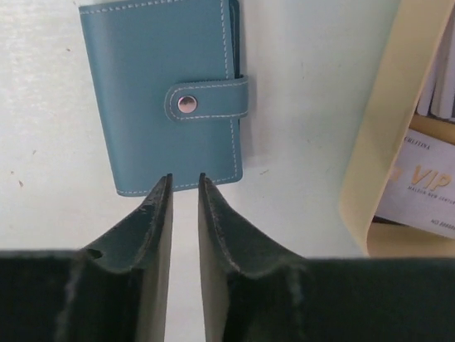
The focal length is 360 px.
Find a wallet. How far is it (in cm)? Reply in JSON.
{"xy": [162, 39], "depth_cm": 17.1}
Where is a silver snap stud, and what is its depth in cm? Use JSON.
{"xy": [186, 101], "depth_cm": 18.0}
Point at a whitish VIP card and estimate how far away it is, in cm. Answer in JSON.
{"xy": [445, 182], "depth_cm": 21.2}
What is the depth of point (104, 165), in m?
0.221
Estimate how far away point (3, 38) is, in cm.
18.6
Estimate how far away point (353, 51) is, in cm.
19.8
